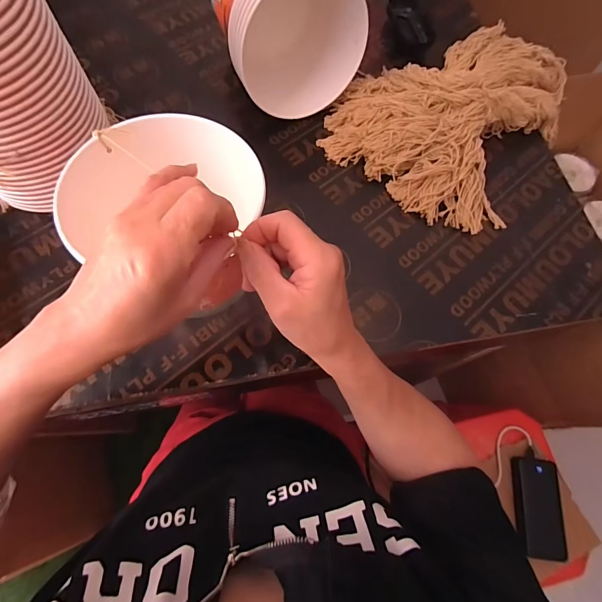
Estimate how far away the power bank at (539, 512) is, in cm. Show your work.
Endpoints: (530, 447), (544, 560)
True size ≈ 19.9 cm
Apparent size = √((544 − 530)² + (560 − 447)²) = 114 px
Focal length ≈ 350 px
Distance = focal length × true size / apparent size = 350 × 19.9 / 114 = 61.1 cm
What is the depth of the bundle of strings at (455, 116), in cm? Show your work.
Endpoints: (501, 21), (397, 203)
True size ≈ 28.7 cm
Apparent size = √((501 − 397)² + (203 − 21)²) = 210 px
Distance = focal length × true size / apparent size = 350 × 28.7 / 210 = 47.8 cm
